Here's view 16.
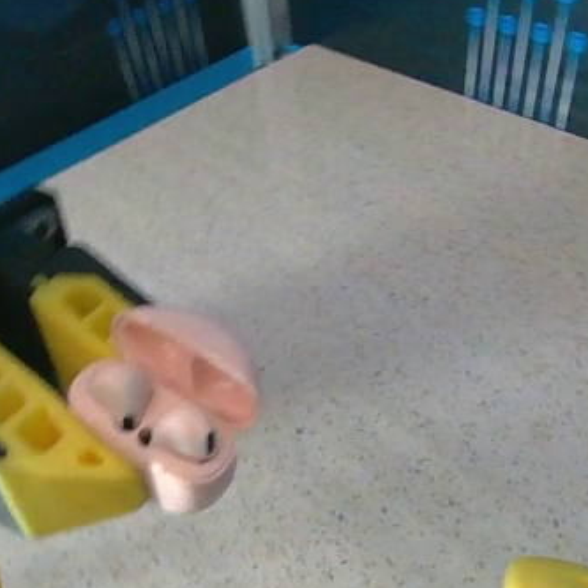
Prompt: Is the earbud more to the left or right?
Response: left

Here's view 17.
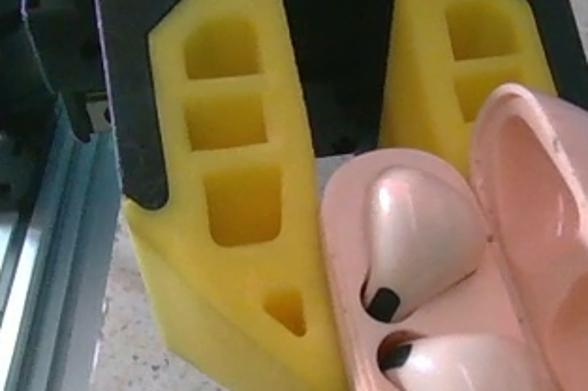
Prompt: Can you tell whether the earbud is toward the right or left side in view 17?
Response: right

